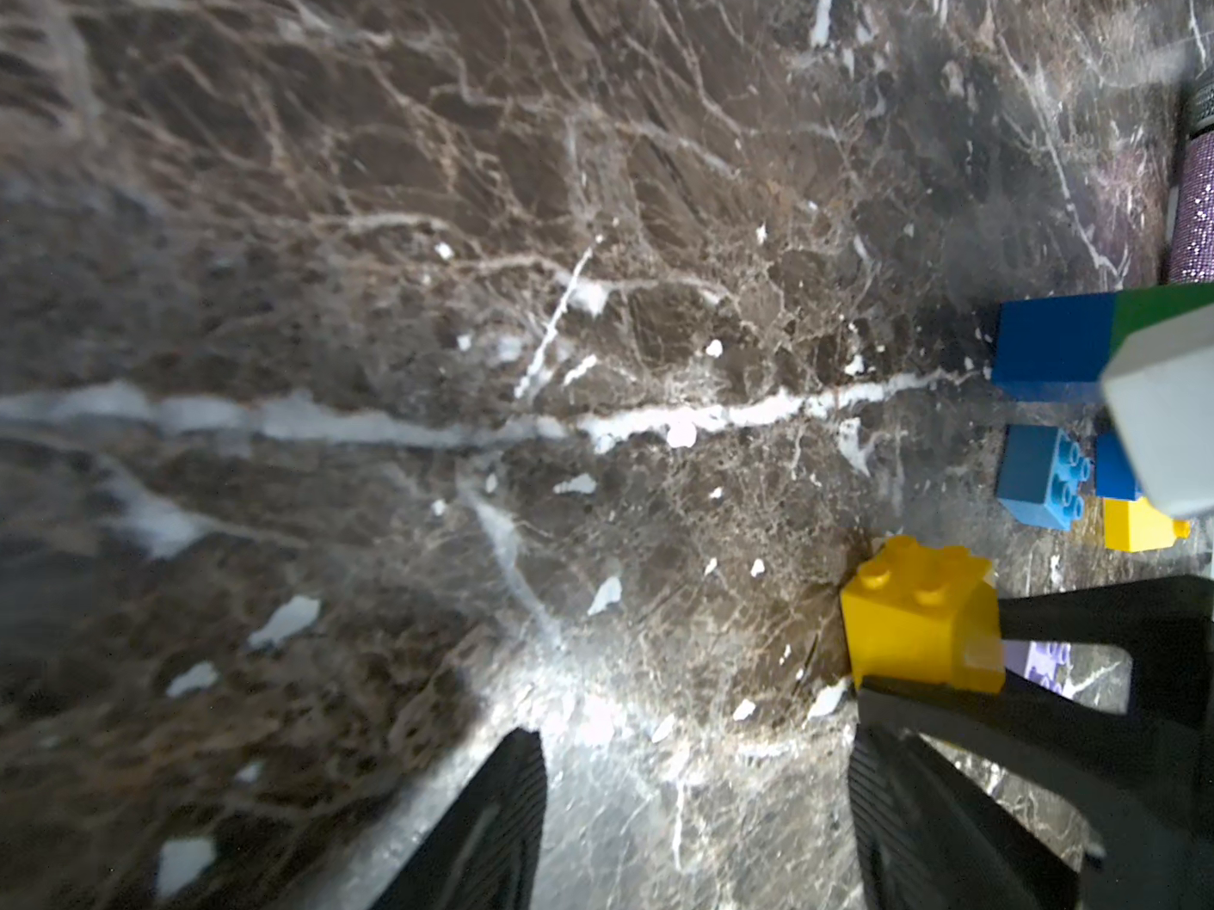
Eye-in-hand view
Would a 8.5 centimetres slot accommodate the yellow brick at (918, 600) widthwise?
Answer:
Yes.
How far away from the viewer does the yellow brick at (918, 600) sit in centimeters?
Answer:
15.4 centimetres from the camera.
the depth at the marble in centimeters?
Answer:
It's roughly 8.9 centimetres from the lens.
